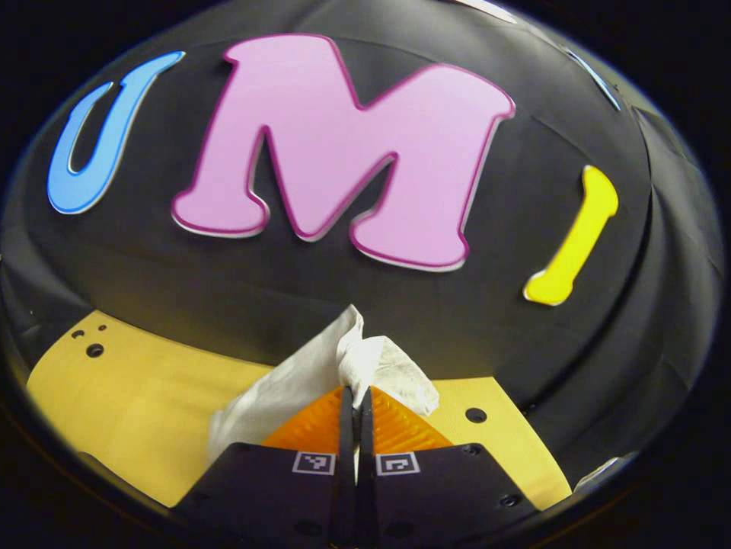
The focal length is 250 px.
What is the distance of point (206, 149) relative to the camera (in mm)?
187

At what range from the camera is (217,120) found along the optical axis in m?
0.171

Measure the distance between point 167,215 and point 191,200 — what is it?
4.6 centimetres

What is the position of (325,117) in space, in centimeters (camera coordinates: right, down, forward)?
(-3.8, -17.9, 19.5)

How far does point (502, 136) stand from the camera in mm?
222

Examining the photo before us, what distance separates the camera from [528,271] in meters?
0.333

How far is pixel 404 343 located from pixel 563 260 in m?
0.337

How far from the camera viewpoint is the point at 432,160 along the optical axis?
9.19 inches

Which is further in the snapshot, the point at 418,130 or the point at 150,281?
the point at 150,281

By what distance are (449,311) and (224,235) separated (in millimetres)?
330

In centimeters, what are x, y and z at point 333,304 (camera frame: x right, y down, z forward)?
(-4.3, 4.5, 31.9)

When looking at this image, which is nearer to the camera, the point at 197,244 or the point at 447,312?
the point at 197,244

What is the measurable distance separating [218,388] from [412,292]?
394 mm

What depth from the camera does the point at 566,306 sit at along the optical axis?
0.401m

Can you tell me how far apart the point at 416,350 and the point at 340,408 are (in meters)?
0.326

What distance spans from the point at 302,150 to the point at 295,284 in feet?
0.584

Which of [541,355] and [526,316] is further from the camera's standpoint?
[541,355]

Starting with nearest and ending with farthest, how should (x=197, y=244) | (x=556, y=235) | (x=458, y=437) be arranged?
1. (x=197, y=244)
2. (x=556, y=235)
3. (x=458, y=437)

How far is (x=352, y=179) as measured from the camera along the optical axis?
0.768 ft

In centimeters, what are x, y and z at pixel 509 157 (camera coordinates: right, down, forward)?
(18.5, -17.0, 23.7)

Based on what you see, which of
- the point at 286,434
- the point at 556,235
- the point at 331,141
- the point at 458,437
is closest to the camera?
the point at 286,434

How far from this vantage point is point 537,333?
0.433 metres

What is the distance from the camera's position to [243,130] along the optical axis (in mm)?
185
